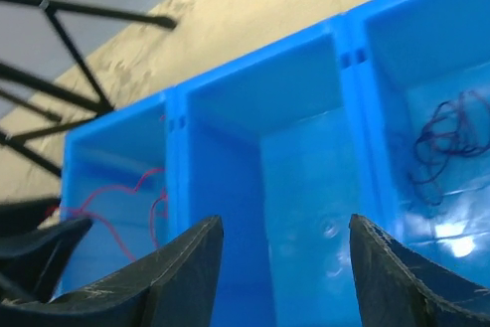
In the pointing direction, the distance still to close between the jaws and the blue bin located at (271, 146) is 19.8cm.
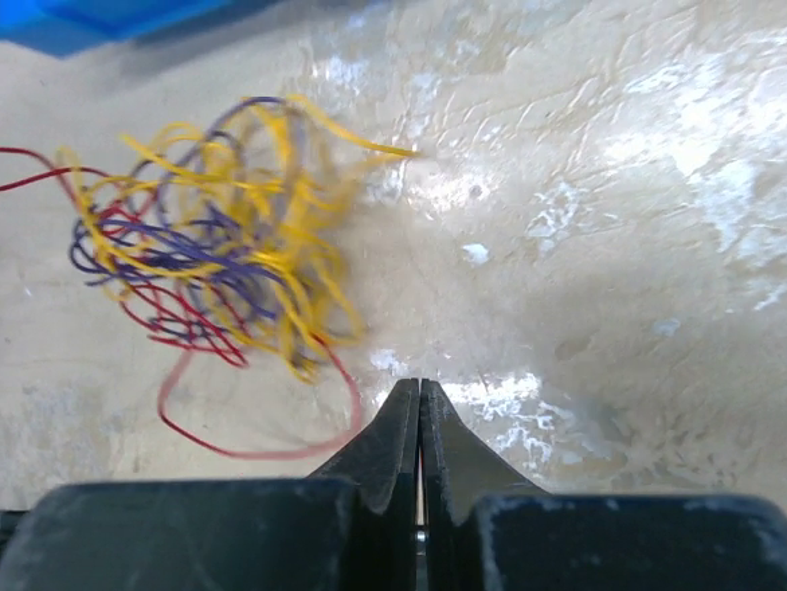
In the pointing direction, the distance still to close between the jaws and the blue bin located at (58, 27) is 15.3cm.
